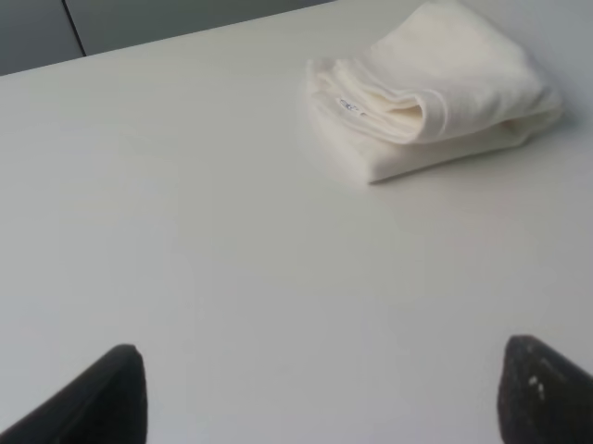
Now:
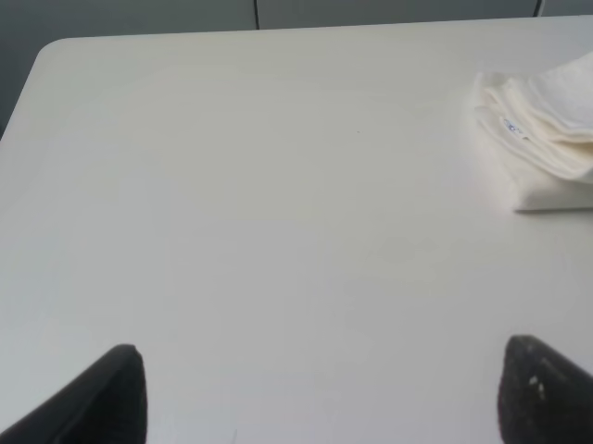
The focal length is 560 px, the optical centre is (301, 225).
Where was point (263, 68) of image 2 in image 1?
[94, 96]
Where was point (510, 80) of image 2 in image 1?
[338, 61]
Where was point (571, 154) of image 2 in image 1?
[404, 120]
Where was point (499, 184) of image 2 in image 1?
[349, 162]
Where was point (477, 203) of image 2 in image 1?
[333, 185]
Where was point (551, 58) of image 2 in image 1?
[372, 33]
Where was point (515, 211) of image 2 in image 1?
[368, 183]
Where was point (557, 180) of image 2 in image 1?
[397, 147]
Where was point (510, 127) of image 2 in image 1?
[347, 106]
